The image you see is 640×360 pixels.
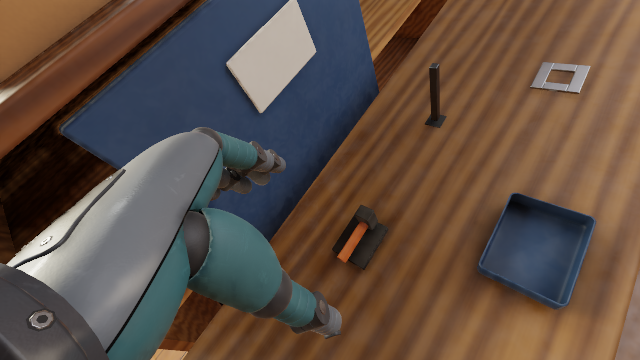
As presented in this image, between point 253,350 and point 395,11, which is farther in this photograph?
point 395,11

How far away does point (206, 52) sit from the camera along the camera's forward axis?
22.33 inches

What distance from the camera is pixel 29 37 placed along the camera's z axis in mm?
452

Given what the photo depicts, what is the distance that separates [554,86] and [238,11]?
0.719 metres

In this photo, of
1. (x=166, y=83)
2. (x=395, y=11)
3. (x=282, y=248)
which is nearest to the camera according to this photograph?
(x=166, y=83)

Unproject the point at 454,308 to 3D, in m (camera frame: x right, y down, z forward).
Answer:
(0.228, 0.218, 0.473)

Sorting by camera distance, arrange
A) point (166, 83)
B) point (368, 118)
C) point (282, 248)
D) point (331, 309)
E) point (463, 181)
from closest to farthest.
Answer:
point (331, 309) → point (166, 83) → point (463, 181) → point (282, 248) → point (368, 118)

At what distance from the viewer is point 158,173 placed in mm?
94

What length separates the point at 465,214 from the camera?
55.1 centimetres

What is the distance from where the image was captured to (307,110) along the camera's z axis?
852mm

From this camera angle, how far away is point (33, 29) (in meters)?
0.452

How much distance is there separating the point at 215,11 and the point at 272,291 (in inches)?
24.09

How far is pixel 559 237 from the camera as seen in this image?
1.552 feet

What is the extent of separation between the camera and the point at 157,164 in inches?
3.84

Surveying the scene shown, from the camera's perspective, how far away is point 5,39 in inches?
17.08

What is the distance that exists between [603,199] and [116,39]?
862 mm

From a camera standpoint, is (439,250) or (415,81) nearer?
(439,250)

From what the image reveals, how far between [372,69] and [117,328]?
1.107 meters

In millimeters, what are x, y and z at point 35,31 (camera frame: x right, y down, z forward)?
(-464, -242, 454)

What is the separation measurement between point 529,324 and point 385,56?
2.021 meters

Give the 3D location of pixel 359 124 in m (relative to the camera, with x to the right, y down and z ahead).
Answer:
(0.111, -0.156, 0.784)

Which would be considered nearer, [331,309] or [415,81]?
[331,309]

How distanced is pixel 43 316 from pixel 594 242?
2.126 feet
